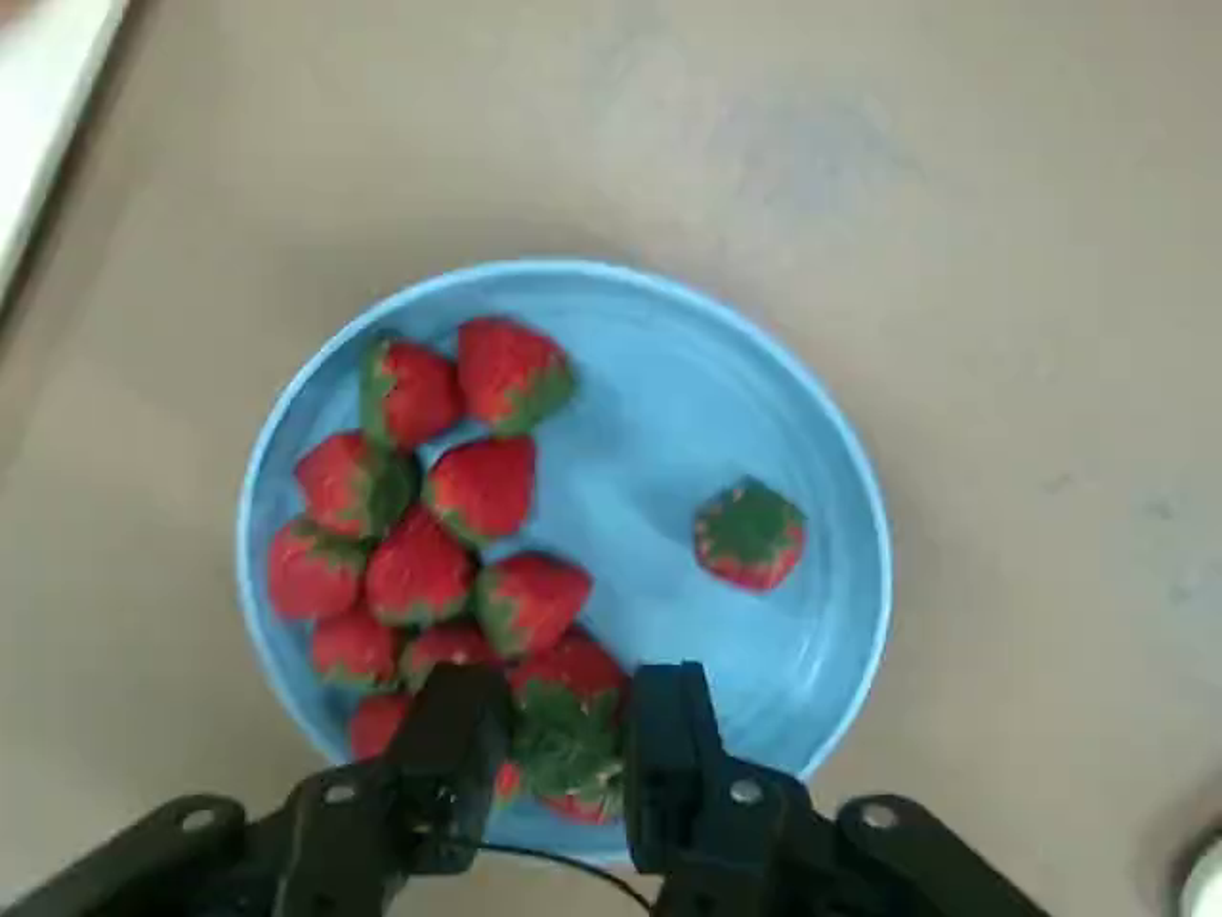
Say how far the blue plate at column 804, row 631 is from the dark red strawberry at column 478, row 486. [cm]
12 centimeters

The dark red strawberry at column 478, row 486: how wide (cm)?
3 centimeters

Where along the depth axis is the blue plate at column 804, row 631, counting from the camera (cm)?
24 centimeters

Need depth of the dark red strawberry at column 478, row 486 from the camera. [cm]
21 centimeters

